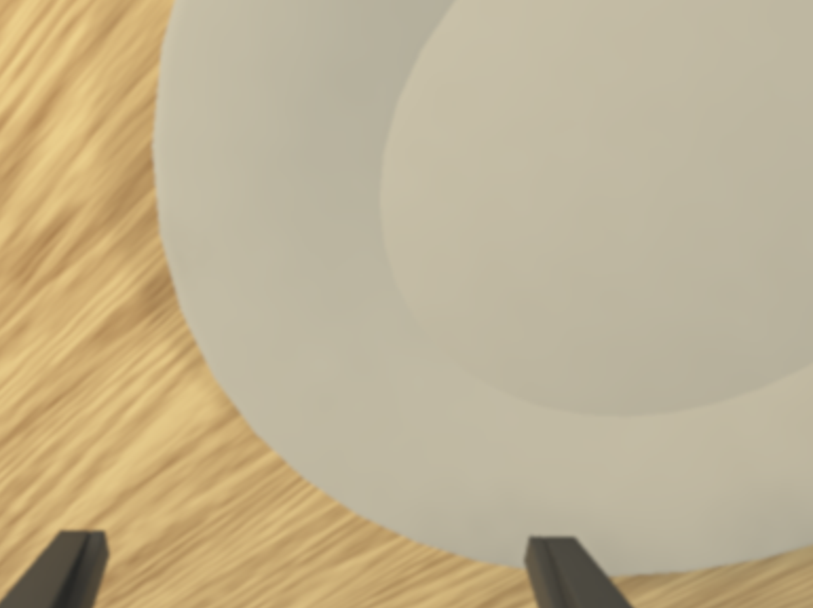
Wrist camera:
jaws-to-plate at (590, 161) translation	3 inches right, 1 inch up and 4 inches forward
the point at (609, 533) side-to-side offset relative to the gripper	4 inches right
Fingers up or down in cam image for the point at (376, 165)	up
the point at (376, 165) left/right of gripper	right
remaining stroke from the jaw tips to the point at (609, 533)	3 inches
